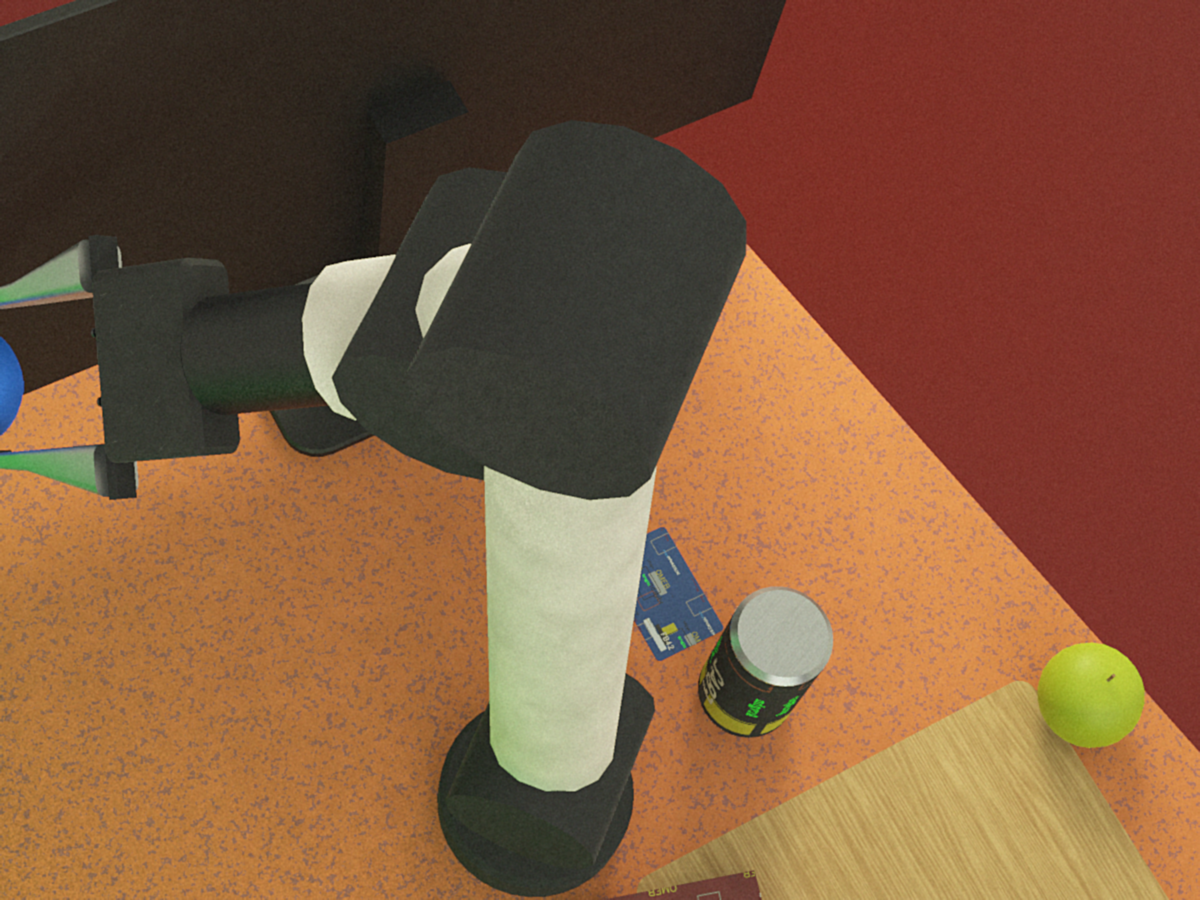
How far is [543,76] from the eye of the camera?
1248 mm

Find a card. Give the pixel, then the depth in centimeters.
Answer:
[671, 600], 137.1 centimeters

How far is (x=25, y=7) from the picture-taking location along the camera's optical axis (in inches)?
95.99

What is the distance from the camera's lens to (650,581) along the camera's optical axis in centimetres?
137.5

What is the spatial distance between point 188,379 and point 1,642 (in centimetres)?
44.1

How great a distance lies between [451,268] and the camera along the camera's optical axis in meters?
0.802

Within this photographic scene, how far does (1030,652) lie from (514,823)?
428 millimetres

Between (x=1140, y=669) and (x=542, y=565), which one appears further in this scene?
(x=1140, y=669)

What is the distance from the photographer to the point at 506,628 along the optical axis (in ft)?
3.117

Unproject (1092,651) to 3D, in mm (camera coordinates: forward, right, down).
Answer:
(1334, 331, 136)

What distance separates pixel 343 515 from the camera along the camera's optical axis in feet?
4.480

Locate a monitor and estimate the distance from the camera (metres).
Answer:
[311,129], 1.162 metres

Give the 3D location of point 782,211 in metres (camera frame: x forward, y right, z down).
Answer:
(2.464, 0.227, -0.296)

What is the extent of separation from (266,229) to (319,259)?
0.074m

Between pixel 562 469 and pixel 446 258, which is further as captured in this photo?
pixel 446 258

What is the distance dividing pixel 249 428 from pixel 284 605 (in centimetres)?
13.4

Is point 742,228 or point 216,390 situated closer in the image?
point 742,228

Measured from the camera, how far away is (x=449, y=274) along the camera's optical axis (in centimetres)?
80.1

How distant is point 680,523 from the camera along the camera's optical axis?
1398 mm
